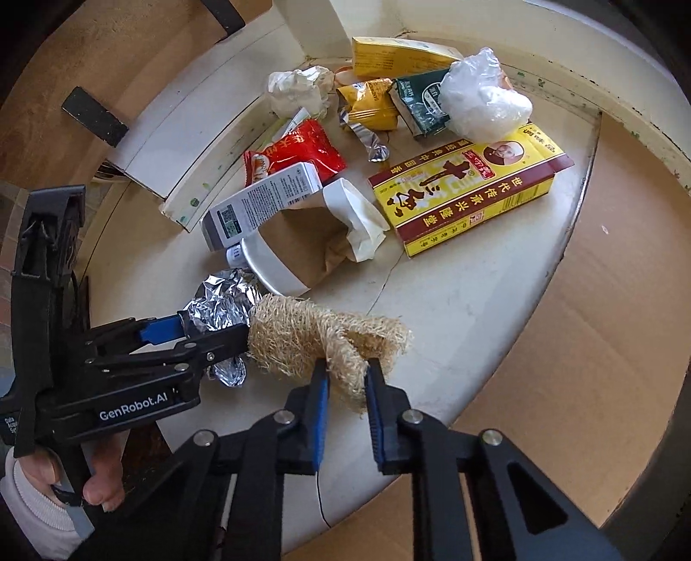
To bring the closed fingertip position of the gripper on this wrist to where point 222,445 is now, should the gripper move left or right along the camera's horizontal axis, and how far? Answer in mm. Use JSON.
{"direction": "left", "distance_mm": 40}

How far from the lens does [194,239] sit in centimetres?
26.1

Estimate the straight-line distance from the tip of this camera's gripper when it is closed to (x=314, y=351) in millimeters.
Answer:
19

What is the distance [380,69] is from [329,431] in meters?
0.301

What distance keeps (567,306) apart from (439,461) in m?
0.124

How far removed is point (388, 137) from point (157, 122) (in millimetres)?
243

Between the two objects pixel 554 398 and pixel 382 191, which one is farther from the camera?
pixel 382 191

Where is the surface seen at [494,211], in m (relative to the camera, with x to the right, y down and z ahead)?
(0.094, -0.053, 0.143)

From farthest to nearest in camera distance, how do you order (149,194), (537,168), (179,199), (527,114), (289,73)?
(149,194) → (179,199) → (289,73) → (537,168) → (527,114)

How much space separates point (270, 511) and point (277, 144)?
0.774ft

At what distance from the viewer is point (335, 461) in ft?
0.474

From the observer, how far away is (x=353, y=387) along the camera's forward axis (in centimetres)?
10.6

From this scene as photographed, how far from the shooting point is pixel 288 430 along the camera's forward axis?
74 mm

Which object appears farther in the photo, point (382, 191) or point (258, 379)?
point (258, 379)

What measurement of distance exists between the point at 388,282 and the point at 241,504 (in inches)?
5.75

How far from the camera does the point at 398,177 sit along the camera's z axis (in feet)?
0.517

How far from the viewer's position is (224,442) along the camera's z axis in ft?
0.224

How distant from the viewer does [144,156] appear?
0.634 feet

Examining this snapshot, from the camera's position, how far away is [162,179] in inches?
8.94

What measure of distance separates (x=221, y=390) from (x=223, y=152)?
0.855 ft

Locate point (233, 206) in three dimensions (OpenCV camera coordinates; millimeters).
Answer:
(-84, -67, 178)

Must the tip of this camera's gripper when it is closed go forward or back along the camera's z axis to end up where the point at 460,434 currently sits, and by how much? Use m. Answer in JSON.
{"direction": "back", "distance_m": 0.056}

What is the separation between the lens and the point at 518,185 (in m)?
0.127

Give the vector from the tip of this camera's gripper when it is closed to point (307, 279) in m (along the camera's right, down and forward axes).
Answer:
(-0.026, -0.047, 0.037)

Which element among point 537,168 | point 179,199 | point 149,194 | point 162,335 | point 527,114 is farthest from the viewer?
point 149,194

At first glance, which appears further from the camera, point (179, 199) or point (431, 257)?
point (179, 199)

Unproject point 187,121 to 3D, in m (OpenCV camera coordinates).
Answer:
(-0.177, -0.195, 0.207)
